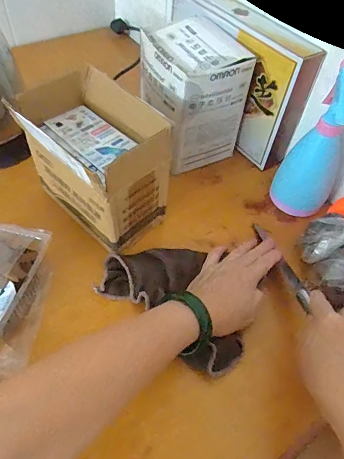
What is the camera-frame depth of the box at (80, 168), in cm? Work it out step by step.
Edge pixels: (55, 79), (131, 241)
Real size across the line of sight ≈ 23.7 cm
Size in the image = √((131 − 55)² + (241 − 79)²) = 179 px
Focal length ≈ 360 px
Depth = focal length × real size ÷ size in the image = 360 × 23.7 ÷ 179 = 47.7 cm
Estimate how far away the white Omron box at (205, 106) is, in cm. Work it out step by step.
Edge pixels: (195, 18), (195, 169)
Real size across the line of sight ≈ 23.5 cm
Size in the image = 169 − 18 = 151 px
Depth = focal length × real size ÷ size in the image = 360 × 23.5 ÷ 151 = 56.0 cm
